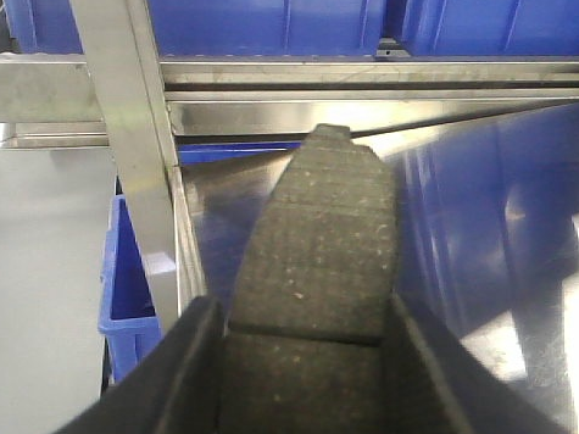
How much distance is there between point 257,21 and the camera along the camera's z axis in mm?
724

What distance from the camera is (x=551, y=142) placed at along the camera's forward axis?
0.634 metres

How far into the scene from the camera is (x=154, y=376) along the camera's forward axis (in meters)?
0.087

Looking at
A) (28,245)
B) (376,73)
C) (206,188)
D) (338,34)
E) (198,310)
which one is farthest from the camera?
(28,245)

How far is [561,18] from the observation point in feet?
2.474

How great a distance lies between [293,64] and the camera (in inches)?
26.30

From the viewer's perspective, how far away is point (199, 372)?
9.4cm

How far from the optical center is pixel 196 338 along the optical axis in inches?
3.83

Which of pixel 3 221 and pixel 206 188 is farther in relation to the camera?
pixel 3 221

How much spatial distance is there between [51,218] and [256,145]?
1544 millimetres

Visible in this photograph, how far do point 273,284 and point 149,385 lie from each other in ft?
0.134

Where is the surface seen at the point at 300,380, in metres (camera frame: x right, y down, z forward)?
(0.002, 0.033, 0.122)

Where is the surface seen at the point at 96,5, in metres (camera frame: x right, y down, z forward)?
(-0.173, -0.191, 0.541)

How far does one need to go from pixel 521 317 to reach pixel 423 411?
1.203 ft

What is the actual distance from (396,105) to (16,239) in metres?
1.628

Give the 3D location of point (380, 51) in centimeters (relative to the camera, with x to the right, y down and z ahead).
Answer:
(12.1, -21.9, 78.6)

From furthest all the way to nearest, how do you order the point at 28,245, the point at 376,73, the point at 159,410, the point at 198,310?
1. the point at 28,245
2. the point at 376,73
3. the point at 198,310
4. the point at 159,410

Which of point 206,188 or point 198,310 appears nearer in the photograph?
point 198,310

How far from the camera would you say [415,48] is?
74.6cm

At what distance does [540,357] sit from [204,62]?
444 millimetres

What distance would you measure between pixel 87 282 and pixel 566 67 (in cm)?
141.6

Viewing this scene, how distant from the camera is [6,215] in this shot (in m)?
2.082
